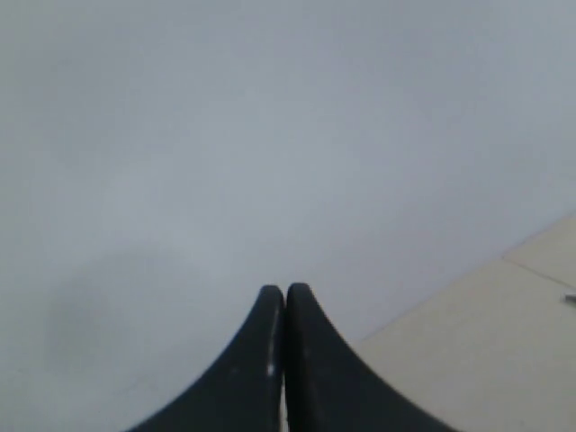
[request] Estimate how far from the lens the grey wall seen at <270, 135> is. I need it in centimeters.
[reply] 62.0 cm
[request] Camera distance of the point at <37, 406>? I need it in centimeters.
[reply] 64.8 cm
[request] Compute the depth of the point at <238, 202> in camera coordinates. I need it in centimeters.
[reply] 63.3 cm
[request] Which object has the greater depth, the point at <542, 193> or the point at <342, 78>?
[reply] the point at <542, 193>
